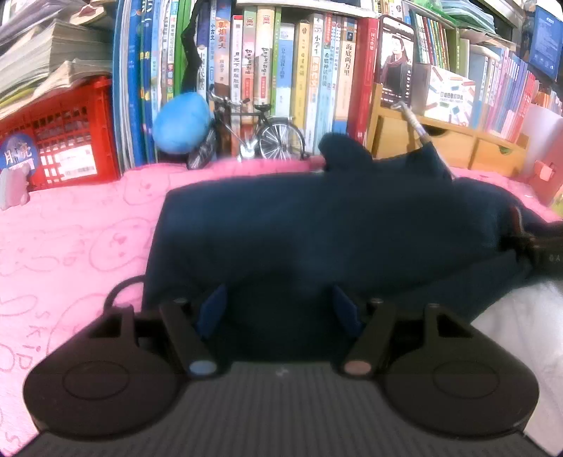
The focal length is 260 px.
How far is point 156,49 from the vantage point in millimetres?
239

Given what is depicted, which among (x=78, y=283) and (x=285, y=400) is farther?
(x=78, y=283)

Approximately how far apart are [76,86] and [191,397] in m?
0.340

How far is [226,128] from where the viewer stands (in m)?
0.334

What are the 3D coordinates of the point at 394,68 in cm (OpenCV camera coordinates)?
(18.4, -26.1, 34.5)

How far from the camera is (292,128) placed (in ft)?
1.152

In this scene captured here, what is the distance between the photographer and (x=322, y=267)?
6.49 inches

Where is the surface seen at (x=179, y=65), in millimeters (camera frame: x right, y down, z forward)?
(-127, -202, 265)

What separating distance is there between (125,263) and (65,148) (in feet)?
0.747

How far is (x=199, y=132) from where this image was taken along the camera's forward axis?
0.280m

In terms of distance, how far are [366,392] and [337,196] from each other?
17.9cm

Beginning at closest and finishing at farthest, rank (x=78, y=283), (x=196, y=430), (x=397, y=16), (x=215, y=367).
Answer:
1. (x=196, y=430)
2. (x=215, y=367)
3. (x=78, y=283)
4. (x=397, y=16)

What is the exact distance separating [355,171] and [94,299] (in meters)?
0.263

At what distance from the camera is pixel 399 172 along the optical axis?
0.312m

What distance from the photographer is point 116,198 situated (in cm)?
25.9

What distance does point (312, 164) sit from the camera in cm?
34.5

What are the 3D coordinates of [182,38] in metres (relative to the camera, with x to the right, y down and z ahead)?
(-0.122, -0.232, 0.244)

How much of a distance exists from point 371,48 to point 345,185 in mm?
234

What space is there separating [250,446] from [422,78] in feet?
1.611

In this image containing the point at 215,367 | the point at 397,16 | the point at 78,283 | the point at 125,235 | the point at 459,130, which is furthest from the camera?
the point at 459,130

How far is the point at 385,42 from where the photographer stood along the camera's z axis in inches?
12.63

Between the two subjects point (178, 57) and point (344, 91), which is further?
point (344, 91)

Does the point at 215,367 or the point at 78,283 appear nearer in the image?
the point at 215,367
